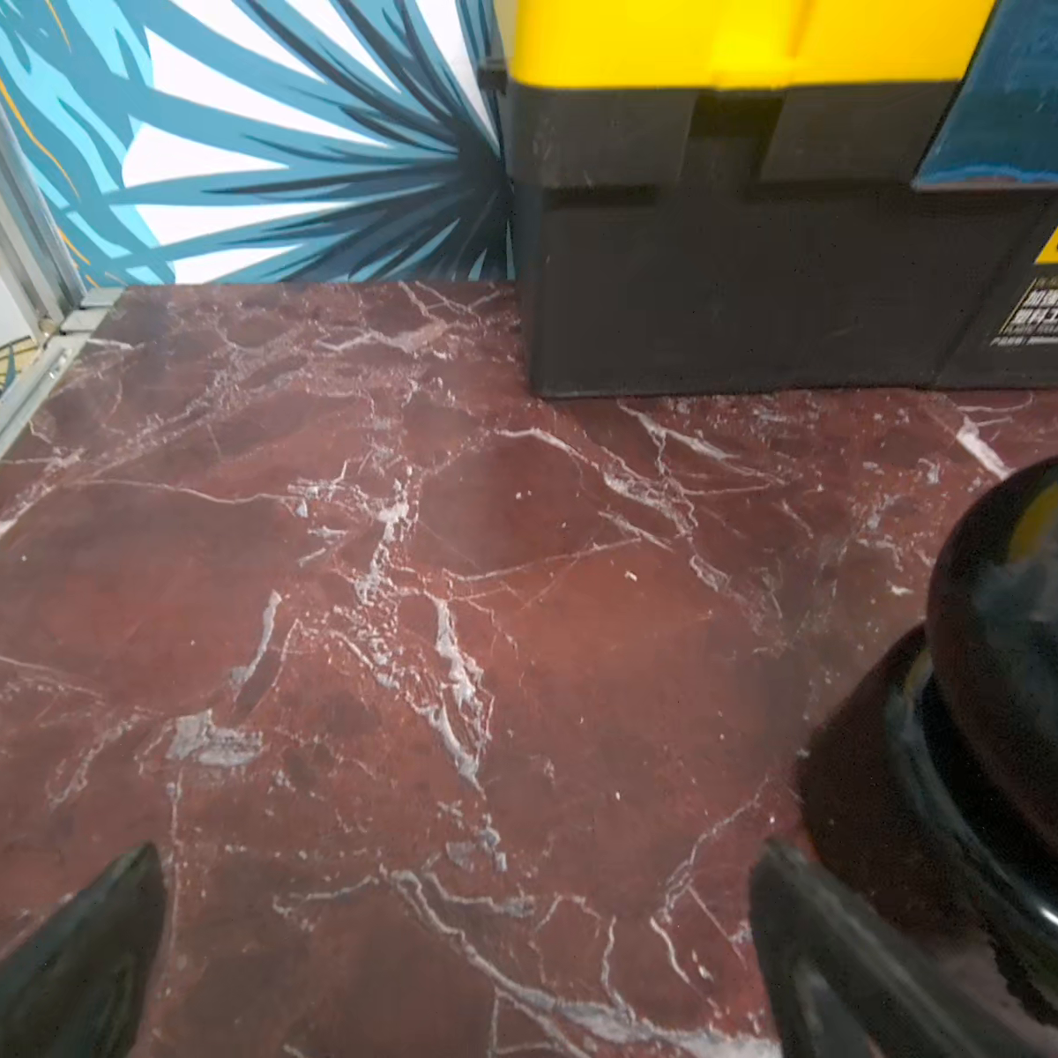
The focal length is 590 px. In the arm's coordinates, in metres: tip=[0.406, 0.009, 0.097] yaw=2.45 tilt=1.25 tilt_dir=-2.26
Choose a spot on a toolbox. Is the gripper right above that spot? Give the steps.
Toolbox: pixel (830, 192)
Where the gripper would land: (452, 974)
Gap right in the image ~ 0.140 m
Gap up in the image ~ 0.208 m
Image right, in the arm's axes = (cos(yaw), sin(yaw)) = (cos(2.45), sin(2.45)) = (-0.770, 0.638)
Image up, in the arm's axes = (-sin(yaw), cos(yaw)) = (-0.638, -0.770)
Move = gap right * image right + gap up * image up = 0.140 * (-0.770, 0.638) + 0.208 * (-0.638, -0.770) = (-0.241, -0.071) m
Goal = tip + move = (0.406, 0.009) + (-0.241, -0.071) = (0.165, -0.062) m
Length of the move = sqrt((-0.241)**2 + (-0.071)**2) = 0.251 m
Lined up (within 0.02 m)? 0.251 >= 0.02, so no
